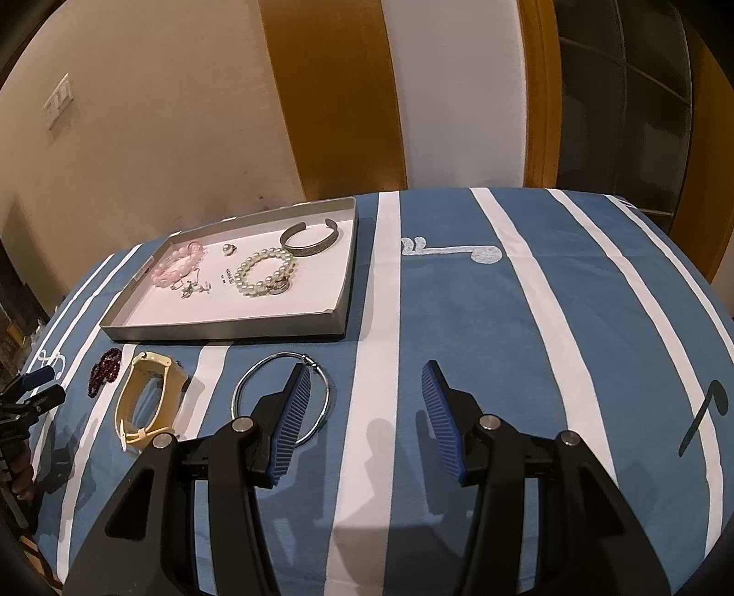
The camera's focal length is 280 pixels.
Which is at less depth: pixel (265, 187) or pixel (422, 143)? Pixel (422, 143)
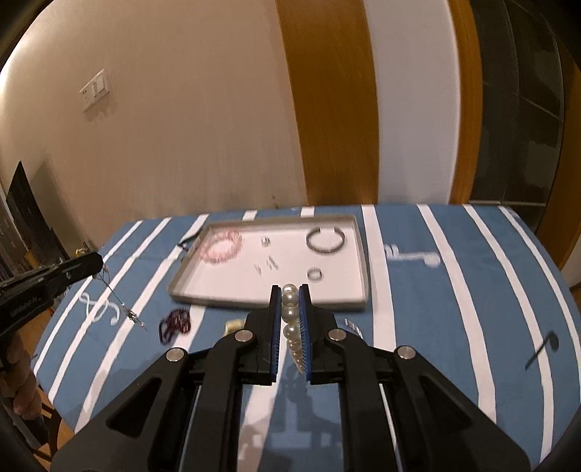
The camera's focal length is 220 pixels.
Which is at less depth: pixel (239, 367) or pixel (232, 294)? Pixel (239, 367)
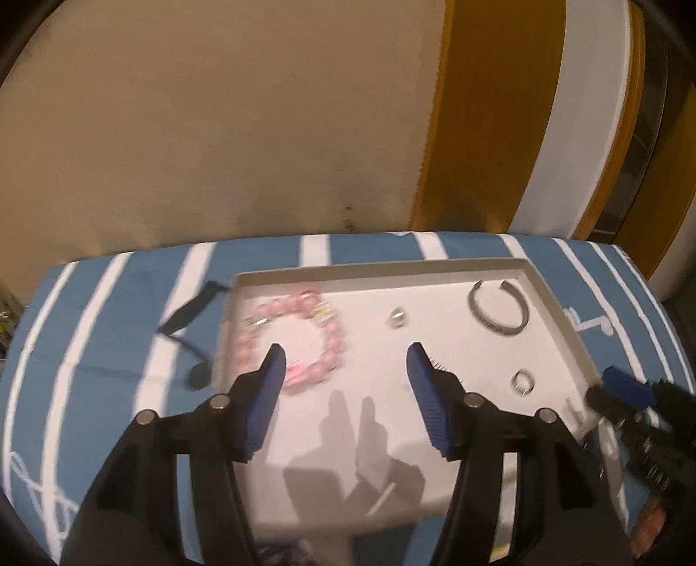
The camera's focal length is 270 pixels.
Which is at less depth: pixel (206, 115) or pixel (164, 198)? Pixel (206, 115)
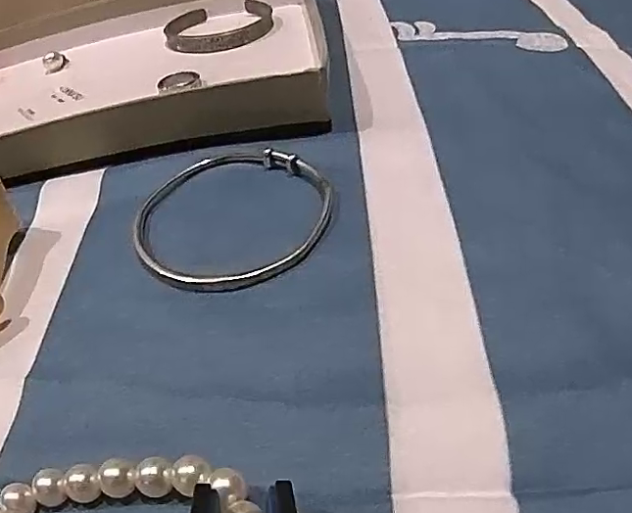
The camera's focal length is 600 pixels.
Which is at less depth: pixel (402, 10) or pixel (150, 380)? Pixel (150, 380)
